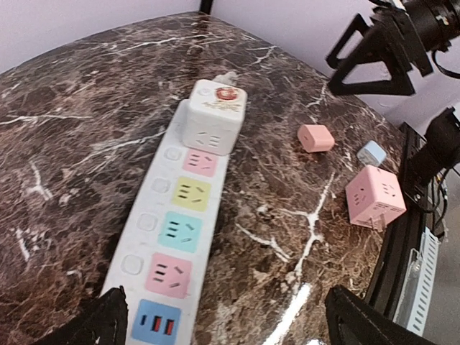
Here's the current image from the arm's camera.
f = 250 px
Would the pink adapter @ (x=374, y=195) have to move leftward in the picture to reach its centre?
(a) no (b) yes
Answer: b
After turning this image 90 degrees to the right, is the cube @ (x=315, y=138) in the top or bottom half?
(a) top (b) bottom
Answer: b
